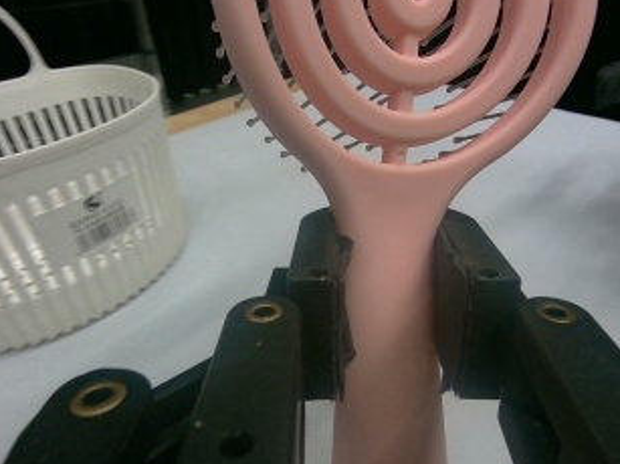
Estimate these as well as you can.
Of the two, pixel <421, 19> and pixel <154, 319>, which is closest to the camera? pixel <421, 19>
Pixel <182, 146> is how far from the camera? 42.6 cm
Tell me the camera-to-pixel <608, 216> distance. 30.2 cm
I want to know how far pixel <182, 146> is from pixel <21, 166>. 25.1 cm
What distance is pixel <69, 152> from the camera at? 19.2 cm
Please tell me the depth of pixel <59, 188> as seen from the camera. 19.6 cm
